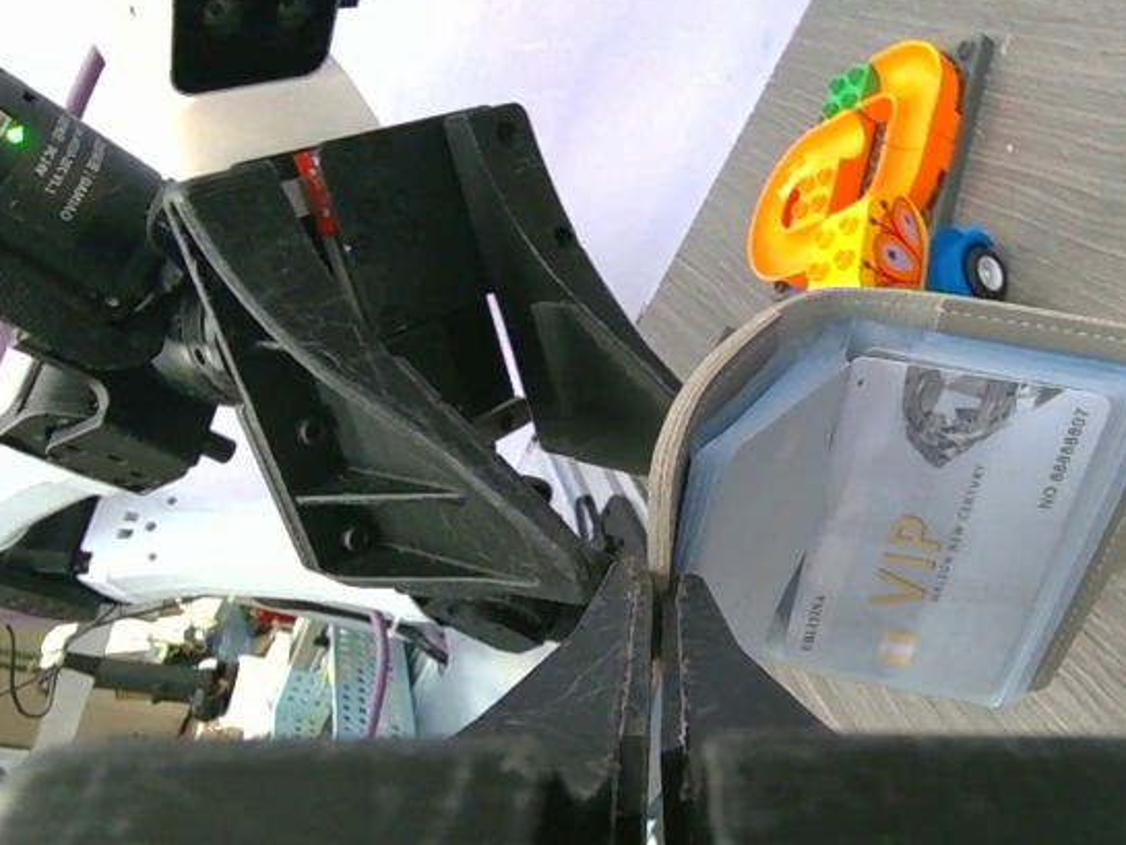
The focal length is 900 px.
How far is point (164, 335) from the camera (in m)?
0.284
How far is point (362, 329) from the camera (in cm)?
19.8
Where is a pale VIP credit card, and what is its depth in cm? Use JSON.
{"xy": [961, 447], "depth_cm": 15.8}
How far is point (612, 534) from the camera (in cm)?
63.6
